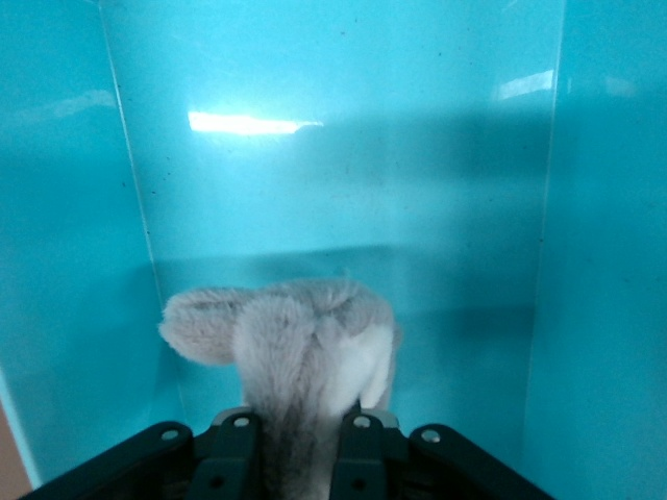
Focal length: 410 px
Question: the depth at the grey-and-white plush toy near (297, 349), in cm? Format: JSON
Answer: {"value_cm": 14.6}

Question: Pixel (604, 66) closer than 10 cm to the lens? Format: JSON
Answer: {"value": false}

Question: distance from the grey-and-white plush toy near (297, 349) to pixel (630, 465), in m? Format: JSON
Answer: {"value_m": 0.146}

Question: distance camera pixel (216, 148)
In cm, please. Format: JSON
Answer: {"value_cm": 21.1}

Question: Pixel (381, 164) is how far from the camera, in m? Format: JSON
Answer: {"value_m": 0.210}

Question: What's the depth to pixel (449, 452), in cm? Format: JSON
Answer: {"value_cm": 10.4}

